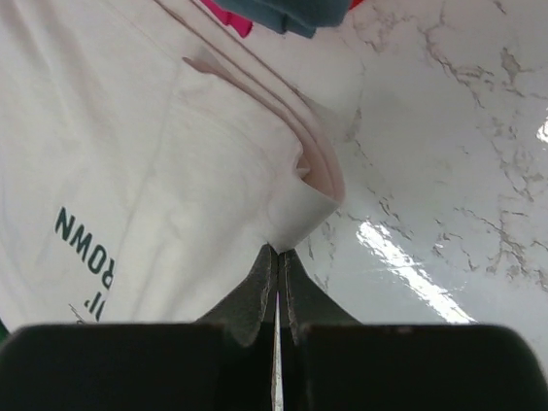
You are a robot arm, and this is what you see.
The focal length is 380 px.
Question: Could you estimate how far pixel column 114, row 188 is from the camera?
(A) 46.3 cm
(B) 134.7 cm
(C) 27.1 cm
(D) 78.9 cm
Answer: (C)

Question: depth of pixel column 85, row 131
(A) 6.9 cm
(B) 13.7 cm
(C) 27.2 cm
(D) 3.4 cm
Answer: (C)

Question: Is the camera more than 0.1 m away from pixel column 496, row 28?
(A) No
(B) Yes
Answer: (B)

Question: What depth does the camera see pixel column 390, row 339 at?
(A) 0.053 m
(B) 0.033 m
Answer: (B)

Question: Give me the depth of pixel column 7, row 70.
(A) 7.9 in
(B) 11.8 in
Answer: (B)

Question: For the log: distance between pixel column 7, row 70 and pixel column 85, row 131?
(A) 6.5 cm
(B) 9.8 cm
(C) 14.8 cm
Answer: (B)

